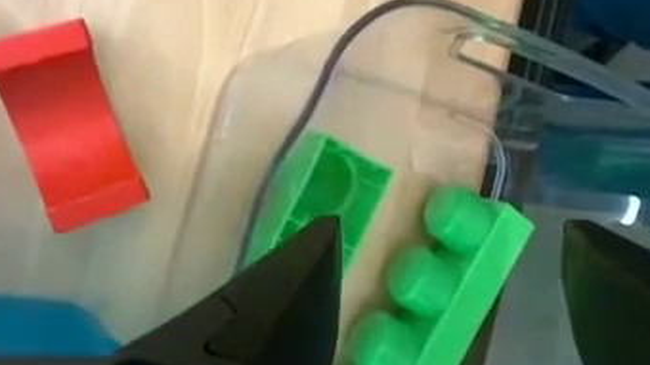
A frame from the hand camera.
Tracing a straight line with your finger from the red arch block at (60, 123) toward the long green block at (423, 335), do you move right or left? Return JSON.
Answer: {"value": "right"}
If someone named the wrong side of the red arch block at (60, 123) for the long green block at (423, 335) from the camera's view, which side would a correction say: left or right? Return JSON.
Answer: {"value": "right"}
